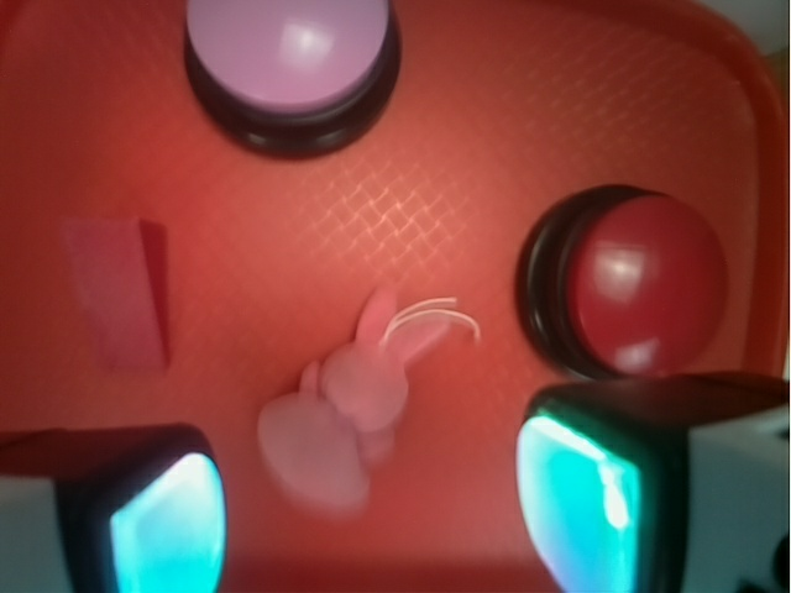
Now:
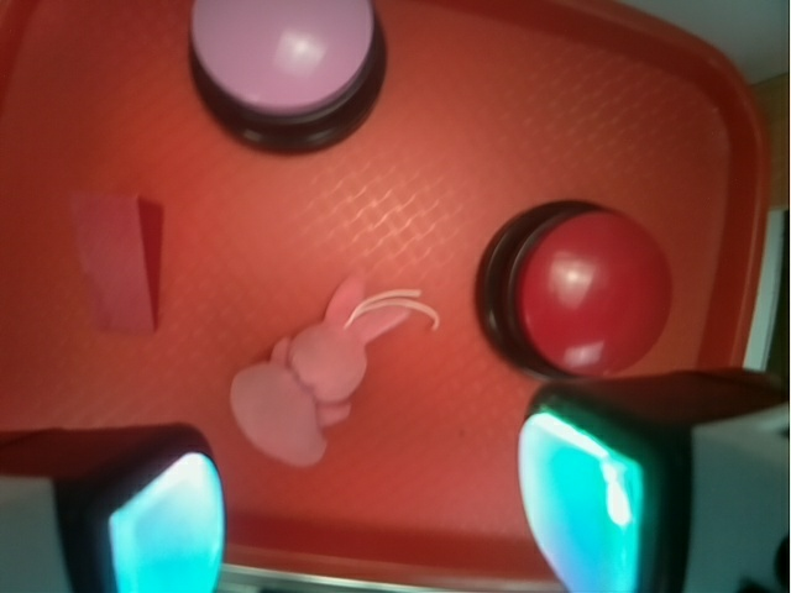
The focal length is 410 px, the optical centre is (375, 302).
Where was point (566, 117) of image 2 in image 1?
[594, 98]
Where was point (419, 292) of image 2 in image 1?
[455, 299]
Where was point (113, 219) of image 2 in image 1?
[111, 246]
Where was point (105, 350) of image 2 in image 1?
[113, 392]
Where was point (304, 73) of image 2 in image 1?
[314, 66]
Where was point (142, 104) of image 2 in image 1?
[134, 117]
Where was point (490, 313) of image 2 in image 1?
[535, 315]
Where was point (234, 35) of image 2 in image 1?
[232, 29]
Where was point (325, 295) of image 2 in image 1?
[352, 311]
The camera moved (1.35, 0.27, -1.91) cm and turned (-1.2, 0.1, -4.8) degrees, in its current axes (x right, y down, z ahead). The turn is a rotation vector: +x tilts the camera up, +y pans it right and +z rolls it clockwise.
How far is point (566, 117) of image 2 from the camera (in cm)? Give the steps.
Same point in image 1: (594, 98)
Lens distortion: too large to triangulate
Estimated depth: about 20.1 cm
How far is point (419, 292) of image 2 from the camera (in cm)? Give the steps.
Same point in image 1: (455, 299)
Lens distortion: small
Corrected for the turn = (455, 299) rotated by (1.2, -0.1, 4.8) degrees = (455, 297)
Disparity in x = 455 - 419 = 36 px
Pixels from centre = 455 - 375 = 80 px
Depth = (focal length * move right - pixels from centre * move ahead) / disparity = (410 * 1.35 - 80 * (-1.91)) / 36 = (553.5 - (-152.8)) / 36 = 706.3 / 36 = 19.6 cm
